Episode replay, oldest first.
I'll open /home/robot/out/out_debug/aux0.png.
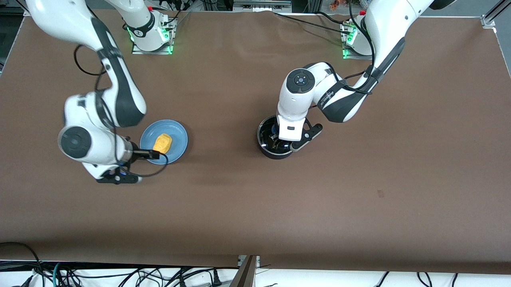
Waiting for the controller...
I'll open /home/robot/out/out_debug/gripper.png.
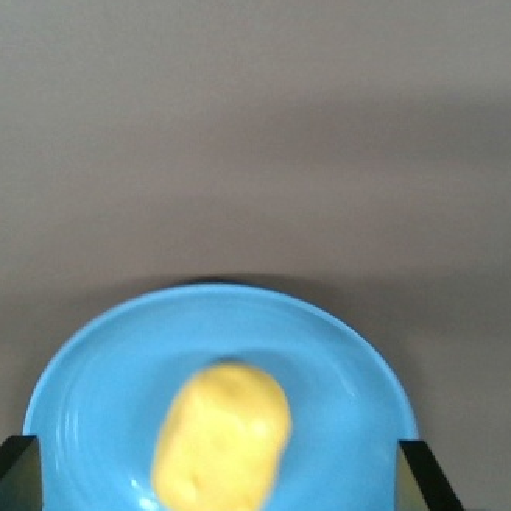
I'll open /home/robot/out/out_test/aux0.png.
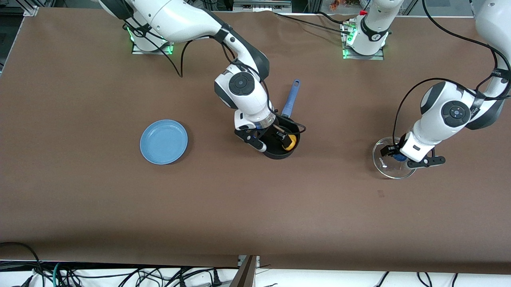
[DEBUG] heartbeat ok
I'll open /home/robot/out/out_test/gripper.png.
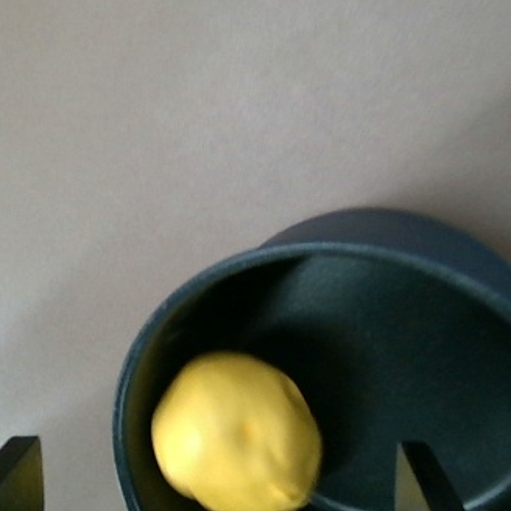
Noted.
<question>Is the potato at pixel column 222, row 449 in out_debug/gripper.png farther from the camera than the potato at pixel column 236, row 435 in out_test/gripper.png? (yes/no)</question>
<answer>yes</answer>
